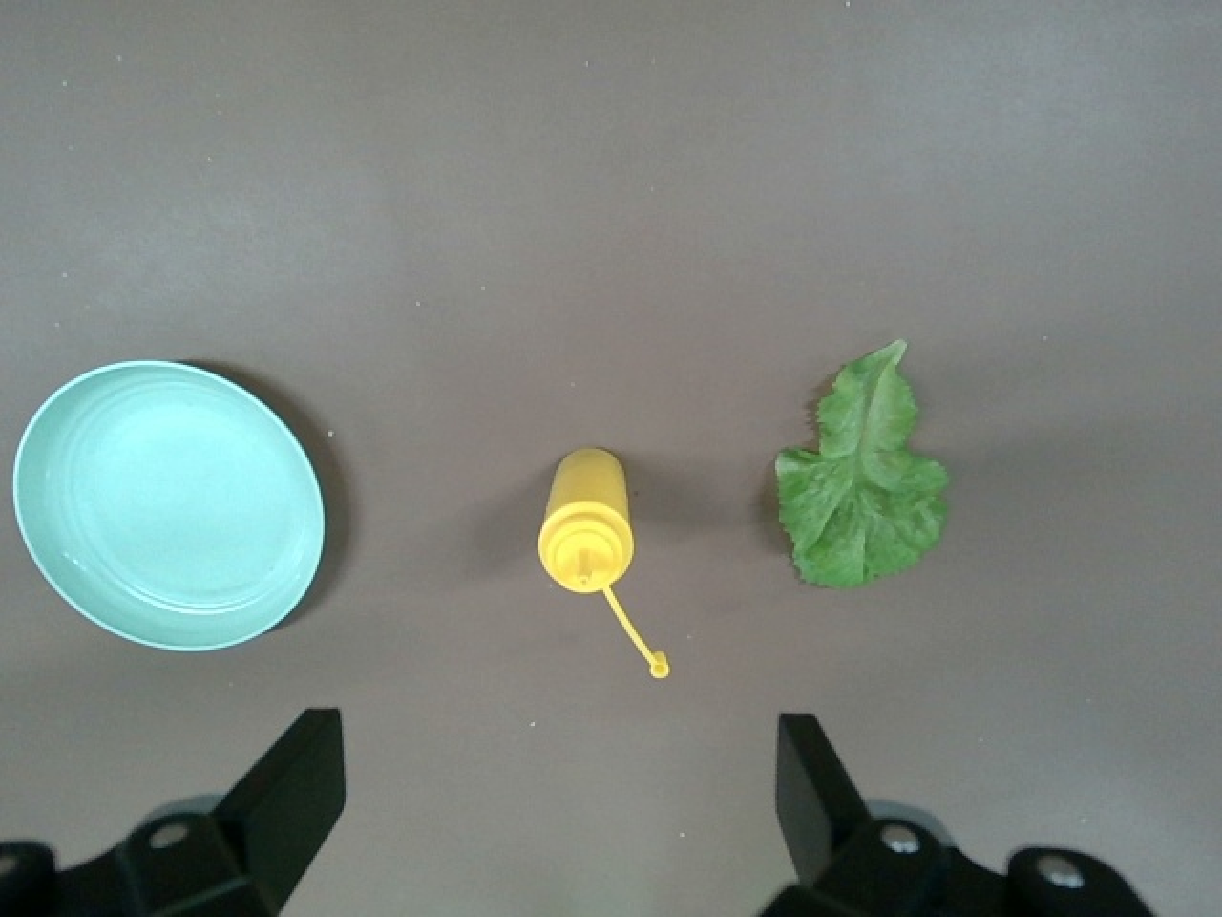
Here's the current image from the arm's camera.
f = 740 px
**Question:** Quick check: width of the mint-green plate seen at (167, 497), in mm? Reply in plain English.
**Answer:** Something like 199 mm.

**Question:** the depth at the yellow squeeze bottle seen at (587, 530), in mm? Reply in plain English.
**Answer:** Its depth is about 357 mm.

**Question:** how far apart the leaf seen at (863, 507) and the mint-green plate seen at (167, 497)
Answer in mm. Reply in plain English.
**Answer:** I'd say 472 mm.

